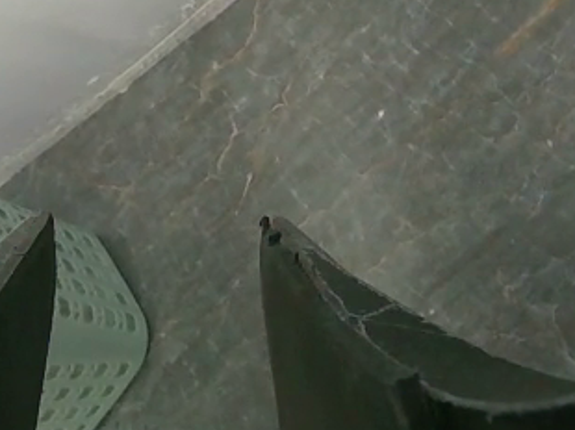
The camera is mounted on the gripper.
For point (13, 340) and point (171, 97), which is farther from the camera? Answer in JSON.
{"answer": "point (171, 97)"}

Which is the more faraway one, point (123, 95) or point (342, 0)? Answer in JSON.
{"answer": "point (123, 95)"}

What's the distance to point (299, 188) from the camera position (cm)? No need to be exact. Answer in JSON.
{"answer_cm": 52}

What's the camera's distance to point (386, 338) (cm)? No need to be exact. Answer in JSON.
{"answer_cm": 9}

